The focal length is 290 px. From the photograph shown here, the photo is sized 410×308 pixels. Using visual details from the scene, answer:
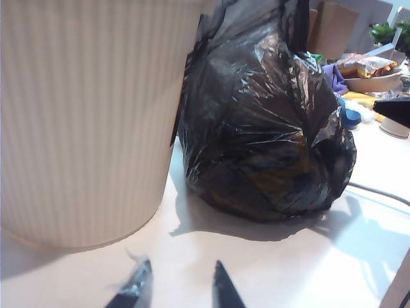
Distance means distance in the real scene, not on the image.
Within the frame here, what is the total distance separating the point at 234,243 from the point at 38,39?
271 millimetres

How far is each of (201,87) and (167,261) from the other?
0.749ft

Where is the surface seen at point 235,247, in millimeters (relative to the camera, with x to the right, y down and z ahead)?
(29, 106, 335)

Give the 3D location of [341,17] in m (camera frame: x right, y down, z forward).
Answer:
(0.544, -0.568, 1.211)

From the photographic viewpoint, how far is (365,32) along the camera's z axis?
67.26 inches

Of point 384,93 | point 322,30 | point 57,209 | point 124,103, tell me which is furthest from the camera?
point 322,30

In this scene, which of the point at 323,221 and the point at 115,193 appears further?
the point at 323,221

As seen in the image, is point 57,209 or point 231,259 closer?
point 57,209

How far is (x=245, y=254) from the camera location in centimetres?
32.9

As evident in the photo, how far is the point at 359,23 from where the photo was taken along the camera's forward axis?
1585mm

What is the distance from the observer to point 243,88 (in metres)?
0.335

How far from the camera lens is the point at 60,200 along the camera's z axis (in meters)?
0.254

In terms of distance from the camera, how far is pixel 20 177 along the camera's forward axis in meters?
0.240

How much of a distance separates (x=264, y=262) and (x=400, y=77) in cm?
82.6

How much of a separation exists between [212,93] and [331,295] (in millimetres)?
265

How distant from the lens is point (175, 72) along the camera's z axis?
0.247m

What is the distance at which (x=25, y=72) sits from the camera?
0.619 ft
